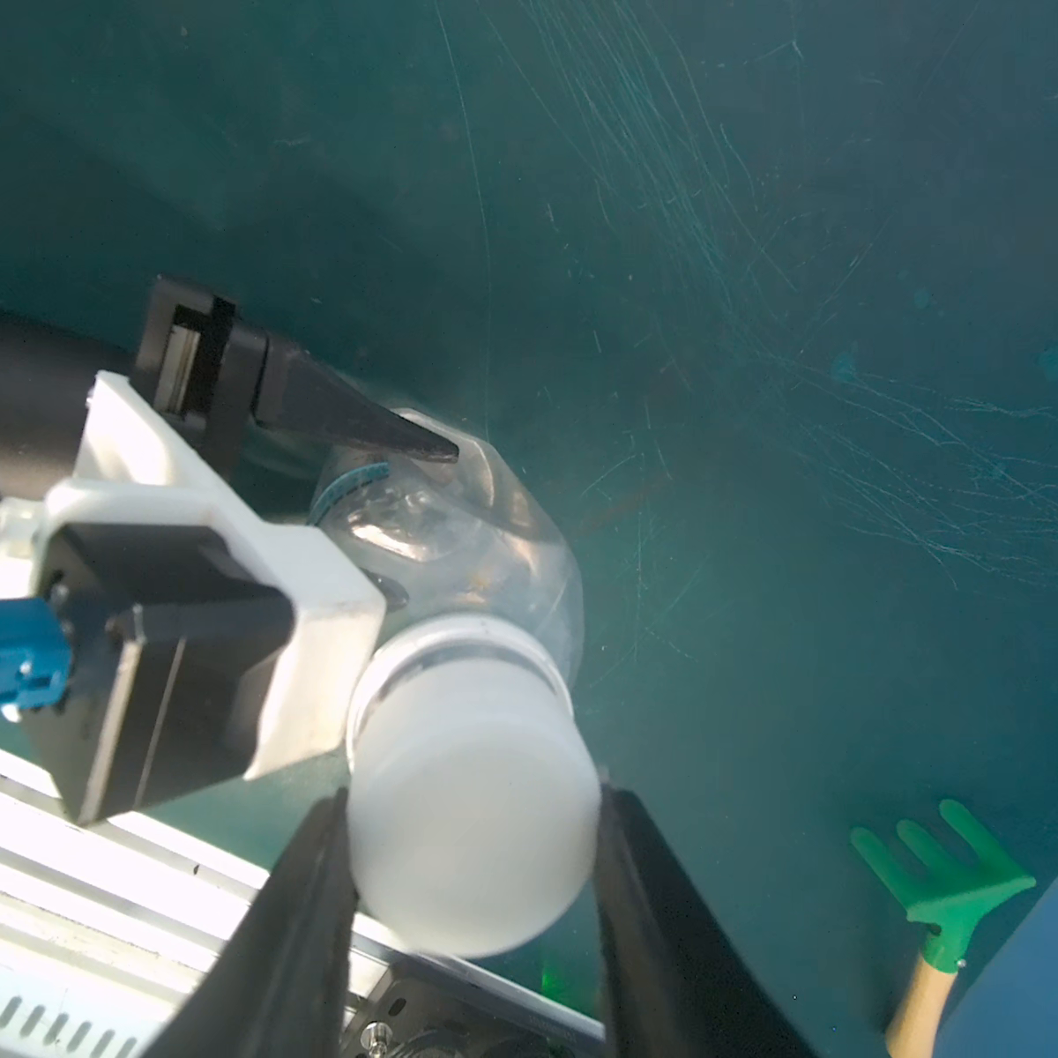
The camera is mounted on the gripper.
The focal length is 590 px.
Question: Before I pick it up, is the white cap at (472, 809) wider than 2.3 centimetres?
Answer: Yes

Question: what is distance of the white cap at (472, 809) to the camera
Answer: Relative to the camera, the white cap at (472, 809) sits at a depth of 8.7 centimetres.

